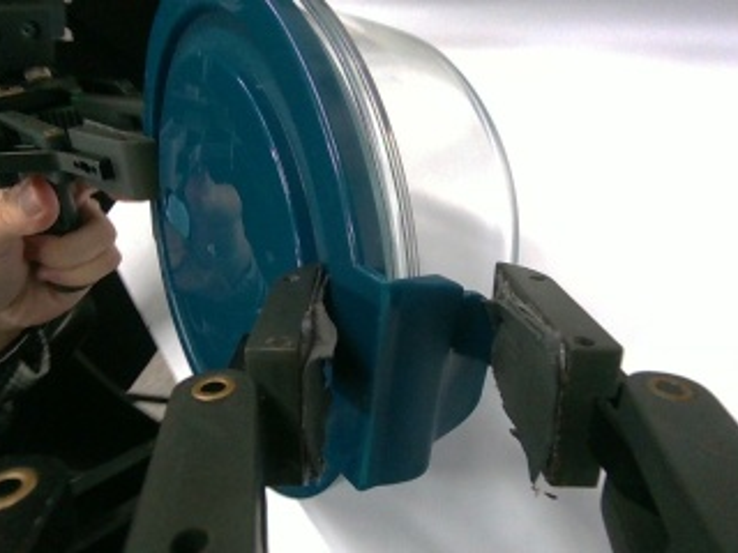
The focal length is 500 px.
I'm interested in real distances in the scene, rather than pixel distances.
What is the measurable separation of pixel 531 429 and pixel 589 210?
0.119 meters

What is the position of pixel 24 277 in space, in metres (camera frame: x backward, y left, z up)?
(-0.254, 0.177, -0.001)

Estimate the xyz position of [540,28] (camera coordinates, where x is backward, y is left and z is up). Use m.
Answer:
(-0.228, -0.078, 0.113)

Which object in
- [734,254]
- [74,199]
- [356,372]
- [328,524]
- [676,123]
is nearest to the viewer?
[356,372]

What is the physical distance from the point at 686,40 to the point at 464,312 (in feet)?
0.515

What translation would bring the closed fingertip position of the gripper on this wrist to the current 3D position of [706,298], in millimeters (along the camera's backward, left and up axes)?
(-31, -89, 2)

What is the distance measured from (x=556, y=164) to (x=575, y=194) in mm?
17

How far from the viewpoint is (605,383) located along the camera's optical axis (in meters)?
0.072

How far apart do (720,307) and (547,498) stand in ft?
0.242

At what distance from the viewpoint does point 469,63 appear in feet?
0.818

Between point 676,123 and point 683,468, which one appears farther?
point 676,123

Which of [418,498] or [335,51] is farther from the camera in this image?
[418,498]

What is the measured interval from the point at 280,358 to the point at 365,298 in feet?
0.078

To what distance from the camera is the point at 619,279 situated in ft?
0.526

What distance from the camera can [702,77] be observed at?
17.1cm

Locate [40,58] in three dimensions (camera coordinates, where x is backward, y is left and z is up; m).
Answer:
(-0.234, 0.156, 0.104)

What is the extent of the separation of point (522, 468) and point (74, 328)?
0.361 meters

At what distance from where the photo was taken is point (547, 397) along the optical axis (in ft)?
0.246

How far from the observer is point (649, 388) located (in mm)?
69

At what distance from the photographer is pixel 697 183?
0.158m

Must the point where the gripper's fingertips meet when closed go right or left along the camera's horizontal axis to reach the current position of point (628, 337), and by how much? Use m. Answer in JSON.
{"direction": "right", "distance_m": 0.071}

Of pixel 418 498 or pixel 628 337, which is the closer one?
pixel 628 337

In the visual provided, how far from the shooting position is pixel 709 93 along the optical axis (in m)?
0.167

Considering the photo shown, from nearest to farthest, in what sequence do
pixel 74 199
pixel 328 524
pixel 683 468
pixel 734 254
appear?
pixel 683 468
pixel 734 254
pixel 328 524
pixel 74 199

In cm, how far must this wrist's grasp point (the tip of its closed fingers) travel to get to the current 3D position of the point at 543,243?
9.2

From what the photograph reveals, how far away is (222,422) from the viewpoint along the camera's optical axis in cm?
6.0

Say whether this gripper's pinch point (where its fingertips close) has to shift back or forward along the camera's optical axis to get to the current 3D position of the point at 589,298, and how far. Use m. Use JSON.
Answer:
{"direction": "forward", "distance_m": 0.052}
